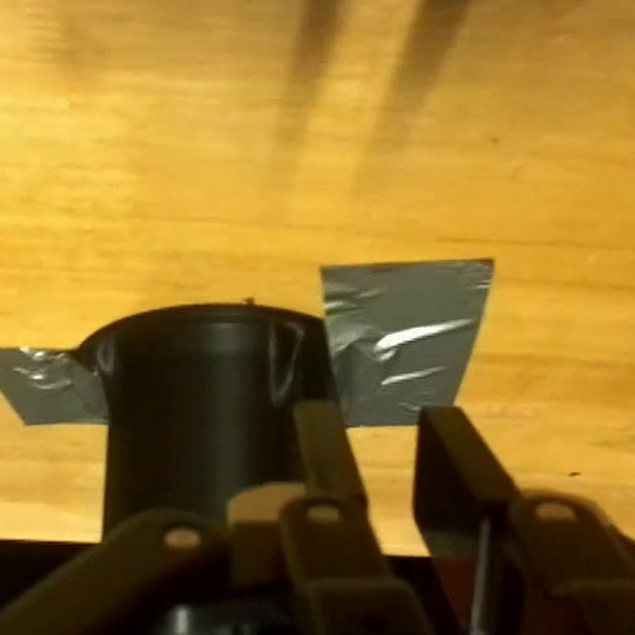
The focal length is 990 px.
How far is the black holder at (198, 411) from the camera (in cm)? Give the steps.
True span ~ 7.6 cm
Opposite edges: (109, 432), (335, 388)
Span in the image = sqrt((335 - 109)**2 + (432 - 388)**2) = 230 px
Depth = focal length * true span / span in the image = 990 * 7.6 / 230 = 32.7 cm
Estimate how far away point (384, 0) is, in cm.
19.2
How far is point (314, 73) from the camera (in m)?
0.211
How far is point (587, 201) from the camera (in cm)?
25.1
